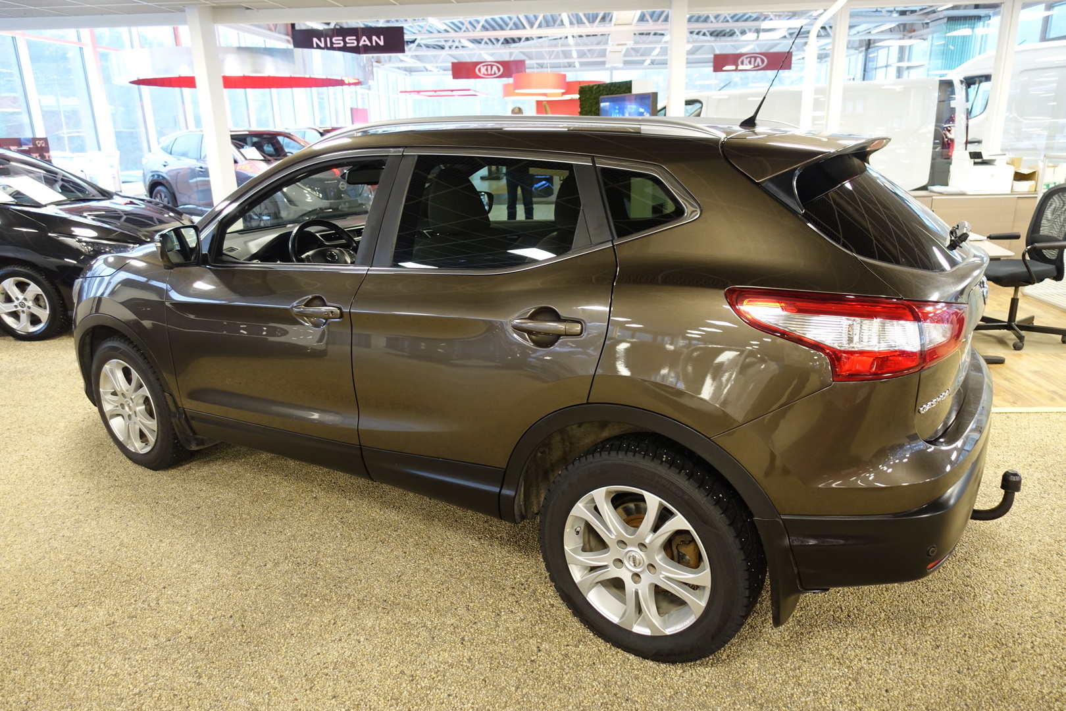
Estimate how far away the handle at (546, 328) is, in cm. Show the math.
Endpoints: (511, 326), (582, 329)
Real size ≈ 20.5 cm
Apparent size = √((582 - 511)² + (329 - 326)²) = 71 px
Focal length ≈ 710 px
Distance from the camera = focal length · real size / apparent size = 710 · 20.5 / 71 = 205.0 cm
